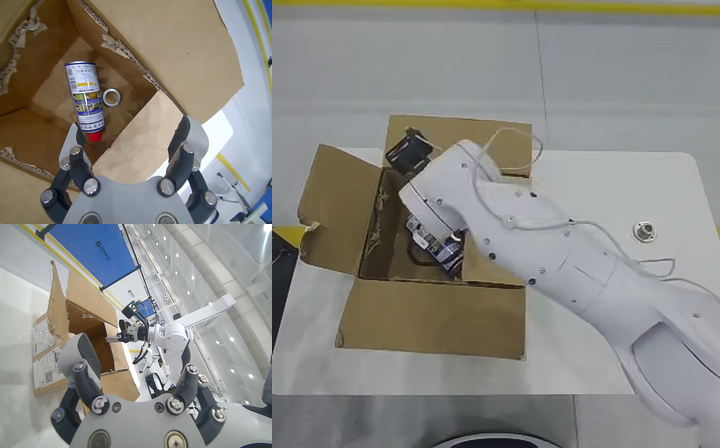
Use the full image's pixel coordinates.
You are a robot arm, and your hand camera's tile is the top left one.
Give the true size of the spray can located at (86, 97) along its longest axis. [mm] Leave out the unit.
200
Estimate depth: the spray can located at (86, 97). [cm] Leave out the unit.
22.8
